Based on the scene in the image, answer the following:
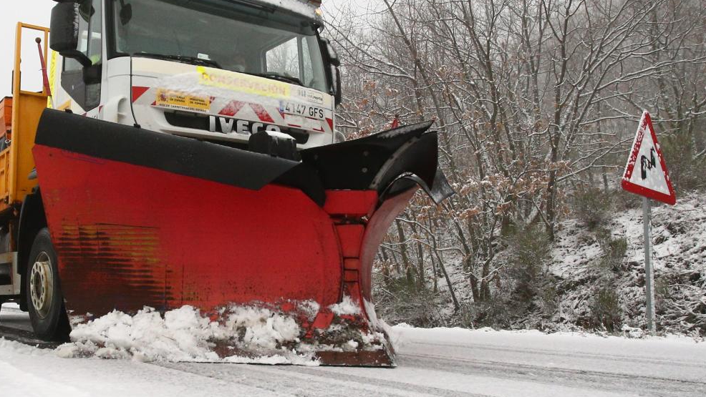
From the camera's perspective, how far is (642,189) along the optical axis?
744 centimetres

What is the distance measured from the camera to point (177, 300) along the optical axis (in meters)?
4.21

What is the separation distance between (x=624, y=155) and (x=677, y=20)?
2617 millimetres

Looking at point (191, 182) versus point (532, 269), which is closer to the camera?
point (191, 182)

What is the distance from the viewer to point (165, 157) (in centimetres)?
407

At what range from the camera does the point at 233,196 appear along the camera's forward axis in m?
4.27

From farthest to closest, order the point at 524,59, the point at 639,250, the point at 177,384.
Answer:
the point at 524,59 → the point at 639,250 → the point at 177,384

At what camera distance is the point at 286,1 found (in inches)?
227

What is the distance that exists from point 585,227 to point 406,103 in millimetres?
3477

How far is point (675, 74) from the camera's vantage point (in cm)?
1310

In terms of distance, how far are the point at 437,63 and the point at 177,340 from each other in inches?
315

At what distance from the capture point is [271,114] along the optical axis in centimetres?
504

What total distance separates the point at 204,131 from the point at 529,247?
19.7ft

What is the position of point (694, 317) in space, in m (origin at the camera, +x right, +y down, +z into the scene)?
(3.82, 1.37, 7.59)

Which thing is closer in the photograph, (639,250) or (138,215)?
(138,215)

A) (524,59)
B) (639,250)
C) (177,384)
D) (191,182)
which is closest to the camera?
(177,384)

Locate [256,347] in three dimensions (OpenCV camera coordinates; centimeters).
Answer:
(-64, 99, 407)

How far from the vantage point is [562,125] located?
10.2 metres

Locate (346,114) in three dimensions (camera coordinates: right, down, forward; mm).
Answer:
(-135, -1350, 10521)

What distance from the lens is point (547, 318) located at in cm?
878

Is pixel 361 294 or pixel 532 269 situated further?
pixel 532 269

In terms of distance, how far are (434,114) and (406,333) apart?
4482 millimetres

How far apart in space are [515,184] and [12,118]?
6.67 metres
